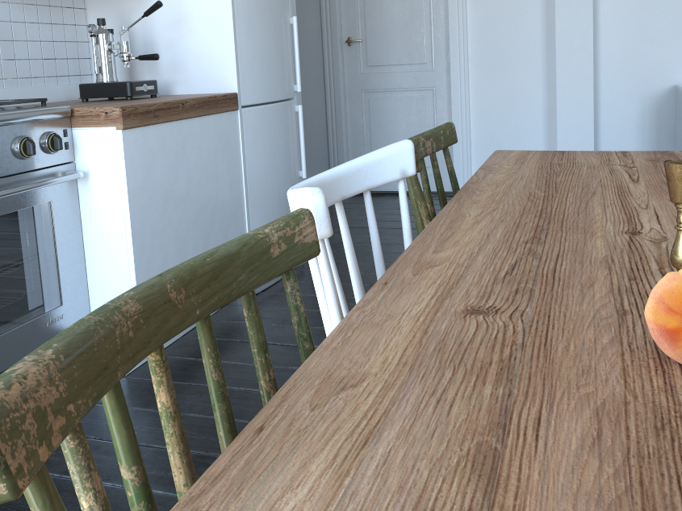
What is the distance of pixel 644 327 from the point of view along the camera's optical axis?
27.1 inches

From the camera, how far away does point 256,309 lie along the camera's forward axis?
2.29ft

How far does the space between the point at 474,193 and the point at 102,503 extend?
1.01 m

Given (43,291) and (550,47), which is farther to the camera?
(550,47)

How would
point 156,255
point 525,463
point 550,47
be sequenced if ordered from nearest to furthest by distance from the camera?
point 525,463 → point 156,255 → point 550,47

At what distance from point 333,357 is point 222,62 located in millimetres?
2419

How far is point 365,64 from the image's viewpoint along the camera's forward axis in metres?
5.00

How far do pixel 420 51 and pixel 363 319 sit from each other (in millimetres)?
4393

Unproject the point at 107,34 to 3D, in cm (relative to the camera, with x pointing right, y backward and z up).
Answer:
(-91, -268, 85)

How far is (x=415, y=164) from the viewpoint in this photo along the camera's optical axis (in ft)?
3.91

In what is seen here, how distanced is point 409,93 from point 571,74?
114 cm

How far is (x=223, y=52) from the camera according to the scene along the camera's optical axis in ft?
9.32

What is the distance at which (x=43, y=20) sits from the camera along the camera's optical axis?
276 centimetres

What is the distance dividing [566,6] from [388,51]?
1272 mm

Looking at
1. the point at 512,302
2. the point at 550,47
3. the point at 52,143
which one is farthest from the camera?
the point at 550,47

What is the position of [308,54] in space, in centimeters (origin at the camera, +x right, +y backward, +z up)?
(-24, -505, 146)

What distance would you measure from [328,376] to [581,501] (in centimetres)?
24

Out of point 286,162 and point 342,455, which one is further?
point 286,162

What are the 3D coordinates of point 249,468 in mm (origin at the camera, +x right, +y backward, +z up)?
(-59, -491, -138)

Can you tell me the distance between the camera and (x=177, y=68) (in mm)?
2927

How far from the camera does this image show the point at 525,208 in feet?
3.97

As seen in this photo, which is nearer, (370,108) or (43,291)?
(43,291)

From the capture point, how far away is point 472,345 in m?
0.67
